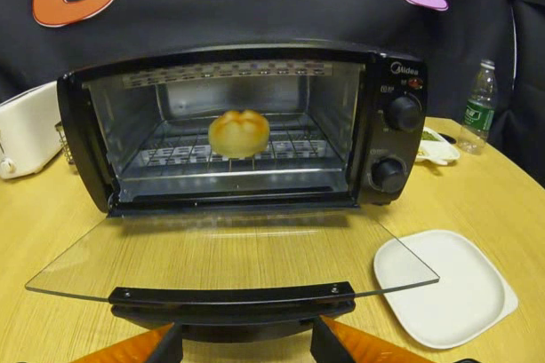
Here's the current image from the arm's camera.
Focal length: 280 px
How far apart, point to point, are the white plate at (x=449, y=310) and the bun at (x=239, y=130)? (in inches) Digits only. 11.4
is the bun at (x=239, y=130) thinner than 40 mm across No
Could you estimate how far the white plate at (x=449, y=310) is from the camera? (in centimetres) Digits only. 18.0
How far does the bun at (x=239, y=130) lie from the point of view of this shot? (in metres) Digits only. 0.298
